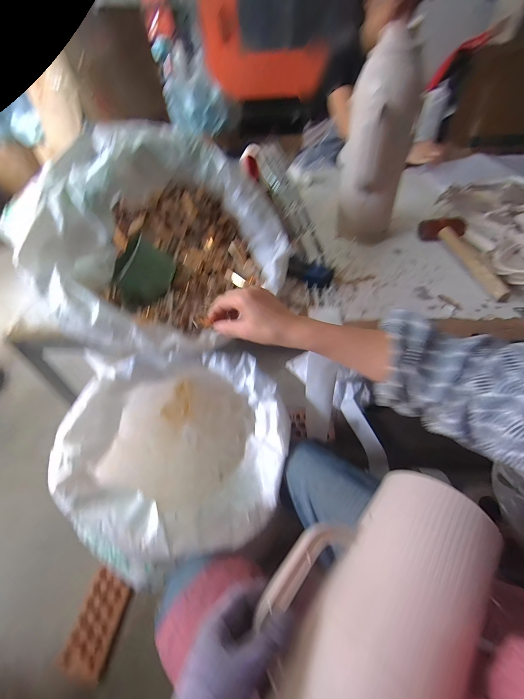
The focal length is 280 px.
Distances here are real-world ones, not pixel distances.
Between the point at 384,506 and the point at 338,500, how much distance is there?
0.406 feet

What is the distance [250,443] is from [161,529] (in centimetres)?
20.2

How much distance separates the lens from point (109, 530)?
0.395 m

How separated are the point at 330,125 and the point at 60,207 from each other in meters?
1.373

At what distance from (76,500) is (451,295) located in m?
0.728

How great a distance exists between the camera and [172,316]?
0.430m

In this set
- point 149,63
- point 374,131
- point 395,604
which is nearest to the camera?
point 395,604

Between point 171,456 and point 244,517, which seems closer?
point 244,517

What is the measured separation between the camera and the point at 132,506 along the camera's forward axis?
40.1 cm

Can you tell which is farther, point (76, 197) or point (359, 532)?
point (76, 197)

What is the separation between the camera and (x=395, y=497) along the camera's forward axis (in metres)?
0.329

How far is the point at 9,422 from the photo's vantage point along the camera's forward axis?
1.231 meters

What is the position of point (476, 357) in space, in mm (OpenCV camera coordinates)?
(213, 8, 275)

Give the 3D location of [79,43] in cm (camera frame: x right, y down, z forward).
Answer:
(-76.2, -127.8, 115.7)

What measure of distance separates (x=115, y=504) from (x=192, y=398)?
25.8 cm

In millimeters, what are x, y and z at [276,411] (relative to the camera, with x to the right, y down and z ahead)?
(27, 115, 515)

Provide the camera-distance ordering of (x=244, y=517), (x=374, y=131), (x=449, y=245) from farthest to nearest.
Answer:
(x=449, y=245), (x=374, y=131), (x=244, y=517)

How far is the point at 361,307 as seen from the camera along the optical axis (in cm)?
52.0

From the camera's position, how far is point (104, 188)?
38.9 cm

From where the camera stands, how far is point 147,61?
4.938 ft

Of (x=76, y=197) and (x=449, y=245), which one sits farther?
(x=449, y=245)

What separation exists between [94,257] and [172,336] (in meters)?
0.180

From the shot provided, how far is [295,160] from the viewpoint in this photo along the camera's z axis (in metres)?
1.424
